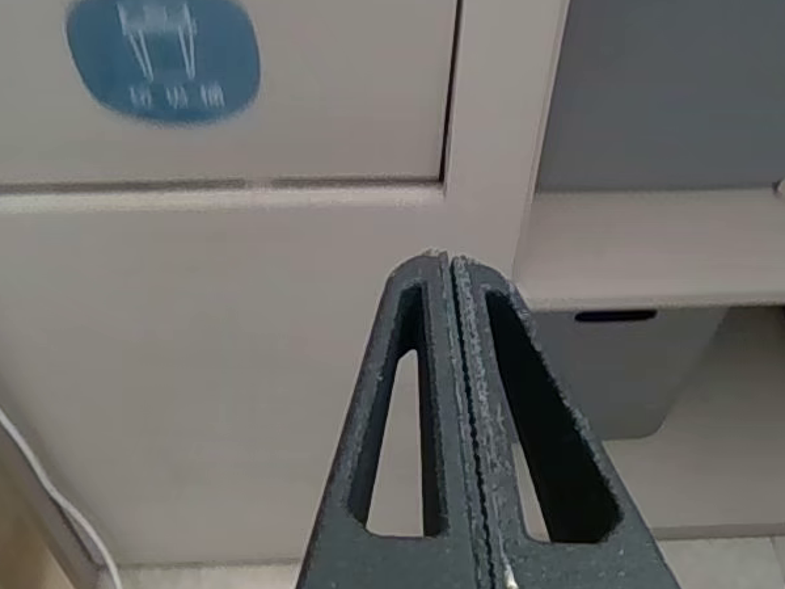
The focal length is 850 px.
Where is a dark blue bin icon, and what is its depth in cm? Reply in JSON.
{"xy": [164, 50], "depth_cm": 46.0}
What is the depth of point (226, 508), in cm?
85.9
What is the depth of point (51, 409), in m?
0.70
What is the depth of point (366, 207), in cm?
55.3
